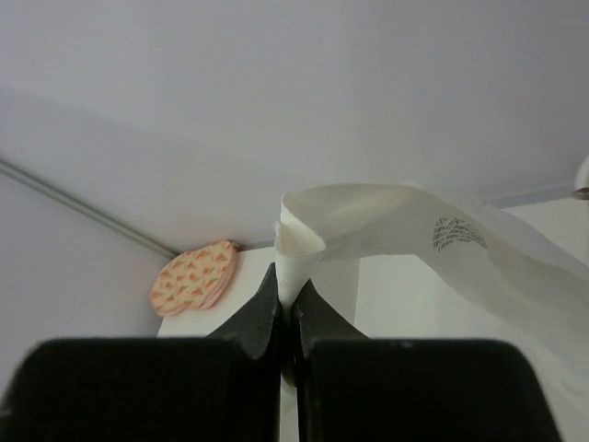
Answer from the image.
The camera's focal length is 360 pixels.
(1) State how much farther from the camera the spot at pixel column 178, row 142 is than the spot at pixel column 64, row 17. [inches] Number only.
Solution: 6.7
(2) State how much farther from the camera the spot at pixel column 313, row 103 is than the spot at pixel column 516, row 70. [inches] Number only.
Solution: 4.0
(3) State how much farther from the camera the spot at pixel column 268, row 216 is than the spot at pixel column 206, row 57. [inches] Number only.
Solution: 12.7
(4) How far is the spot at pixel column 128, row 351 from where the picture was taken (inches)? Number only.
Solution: 1.3
